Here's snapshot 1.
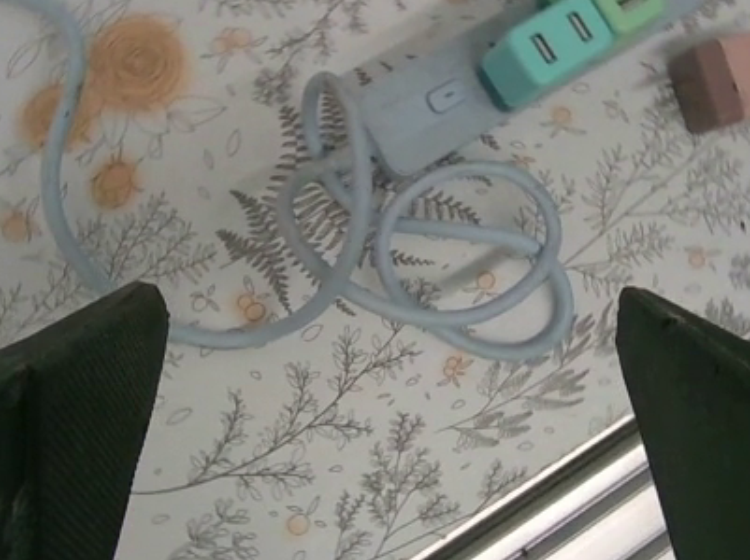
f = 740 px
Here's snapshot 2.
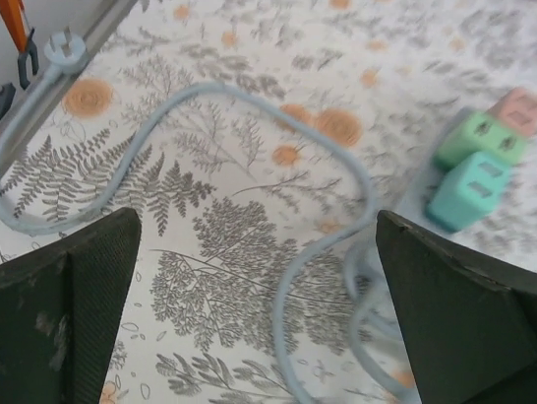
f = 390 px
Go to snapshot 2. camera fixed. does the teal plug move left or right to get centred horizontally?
Left.
